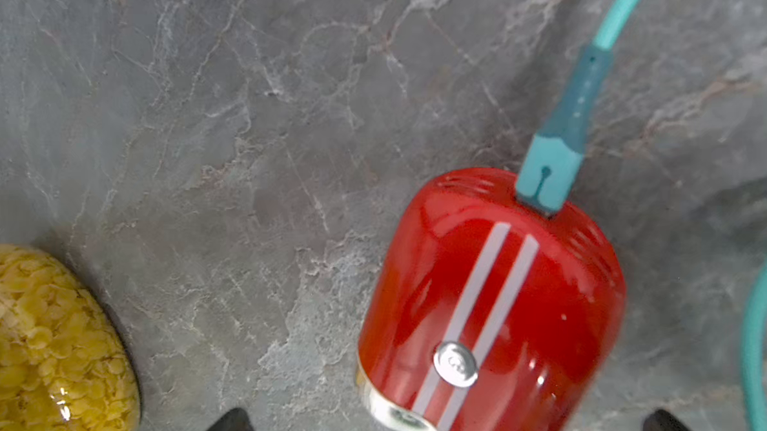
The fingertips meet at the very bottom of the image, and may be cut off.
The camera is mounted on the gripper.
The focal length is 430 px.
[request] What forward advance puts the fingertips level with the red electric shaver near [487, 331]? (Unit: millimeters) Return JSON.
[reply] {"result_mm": 5}
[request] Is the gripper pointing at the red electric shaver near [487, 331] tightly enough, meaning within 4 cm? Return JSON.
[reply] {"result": true}
